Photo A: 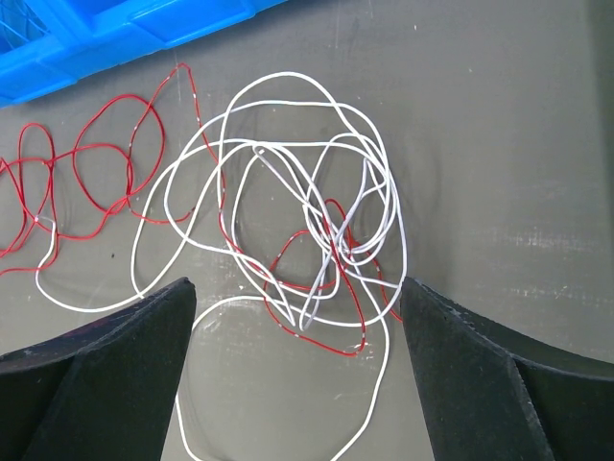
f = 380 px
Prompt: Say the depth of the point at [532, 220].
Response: 20.0 centimeters.

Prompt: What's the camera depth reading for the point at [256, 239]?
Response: 25.3 centimeters.

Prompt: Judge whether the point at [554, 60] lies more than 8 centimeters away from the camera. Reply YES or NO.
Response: YES.

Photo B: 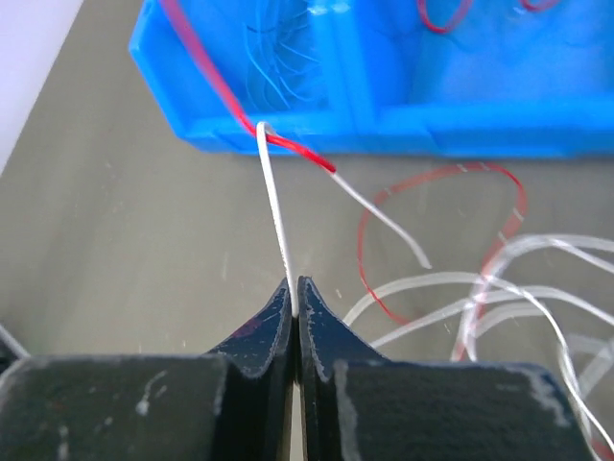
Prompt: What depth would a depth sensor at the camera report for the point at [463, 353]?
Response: 21.9 centimeters.

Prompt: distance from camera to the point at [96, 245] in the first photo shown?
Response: 30.0 centimeters.

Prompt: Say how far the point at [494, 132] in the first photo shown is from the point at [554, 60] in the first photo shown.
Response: 4.7 centimeters.

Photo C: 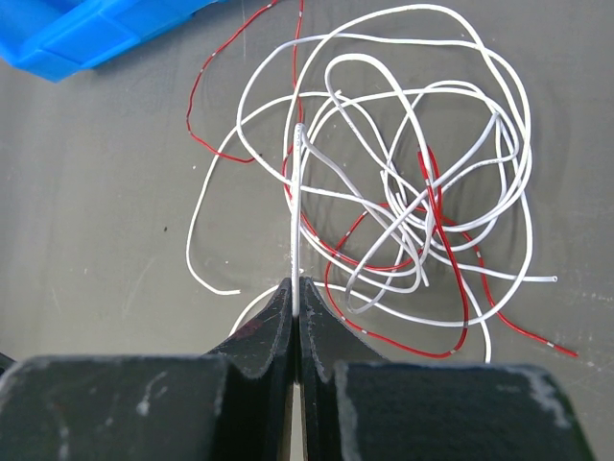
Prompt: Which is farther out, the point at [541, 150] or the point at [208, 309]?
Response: The point at [208, 309].

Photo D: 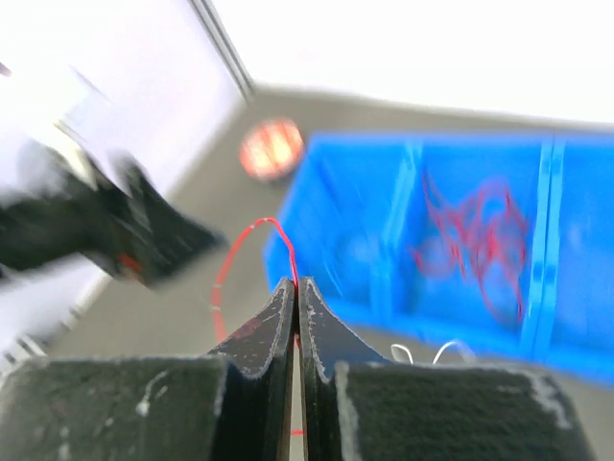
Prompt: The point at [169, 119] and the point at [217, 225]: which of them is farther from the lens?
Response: The point at [169, 119].

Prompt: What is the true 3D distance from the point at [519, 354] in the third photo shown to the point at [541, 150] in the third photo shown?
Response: 8.9 centimeters.

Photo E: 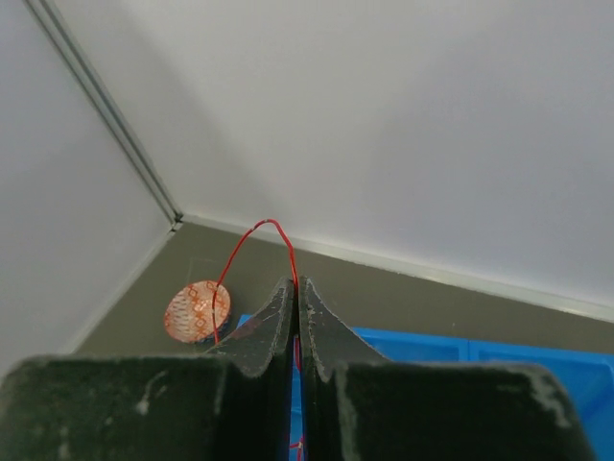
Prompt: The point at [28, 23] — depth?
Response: 59.4 centimeters.

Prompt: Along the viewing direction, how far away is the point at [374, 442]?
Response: 3.0 centimeters.

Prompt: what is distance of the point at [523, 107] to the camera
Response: 41.9 centimeters.

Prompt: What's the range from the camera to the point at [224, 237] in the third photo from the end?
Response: 24.4 centimeters.

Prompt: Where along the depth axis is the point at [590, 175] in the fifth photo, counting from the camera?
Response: 44.1 centimeters.

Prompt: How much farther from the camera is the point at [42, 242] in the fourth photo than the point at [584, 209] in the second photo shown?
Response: 5.7 centimeters.

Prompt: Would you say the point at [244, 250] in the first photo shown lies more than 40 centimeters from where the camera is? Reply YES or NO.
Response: NO.

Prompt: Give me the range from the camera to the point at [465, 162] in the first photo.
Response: 21.2 centimeters.

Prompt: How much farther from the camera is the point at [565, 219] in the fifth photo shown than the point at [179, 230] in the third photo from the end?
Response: 23.2 centimeters.

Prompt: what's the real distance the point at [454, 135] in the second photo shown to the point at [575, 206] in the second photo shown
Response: 8.2 centimeters.

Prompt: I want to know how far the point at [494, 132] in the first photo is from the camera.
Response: 20.8 centimeters.

